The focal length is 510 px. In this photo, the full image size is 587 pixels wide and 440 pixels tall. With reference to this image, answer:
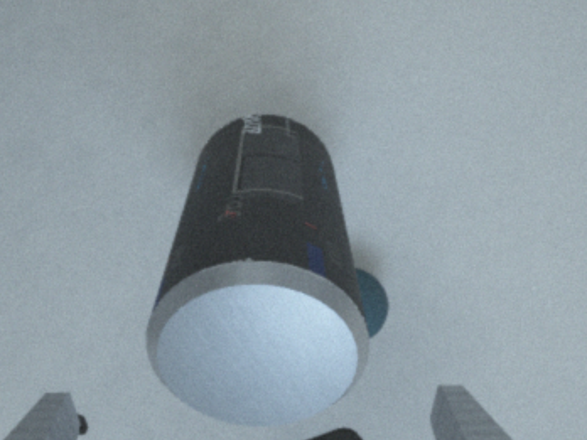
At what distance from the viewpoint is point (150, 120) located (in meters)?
0.233

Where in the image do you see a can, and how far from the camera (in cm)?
[260, 282], 13.0 cm

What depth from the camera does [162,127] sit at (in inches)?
9.26

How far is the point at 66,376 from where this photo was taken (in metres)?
0.316

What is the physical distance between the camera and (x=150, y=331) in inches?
5.53

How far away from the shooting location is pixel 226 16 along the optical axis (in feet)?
0.700

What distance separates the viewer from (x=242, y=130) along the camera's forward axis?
0.215m
